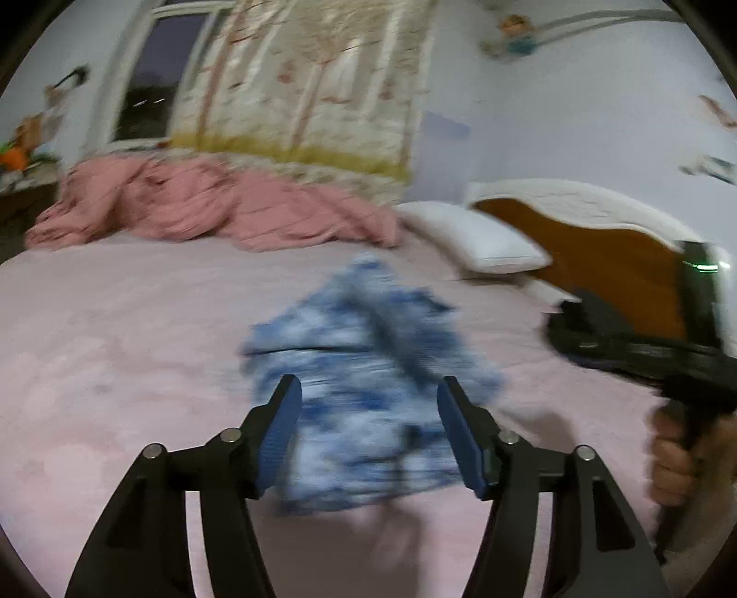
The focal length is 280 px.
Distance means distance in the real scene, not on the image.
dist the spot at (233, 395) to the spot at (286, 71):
1403 millimetres
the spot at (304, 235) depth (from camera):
1019 millimetres
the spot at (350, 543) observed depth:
154 millimetres
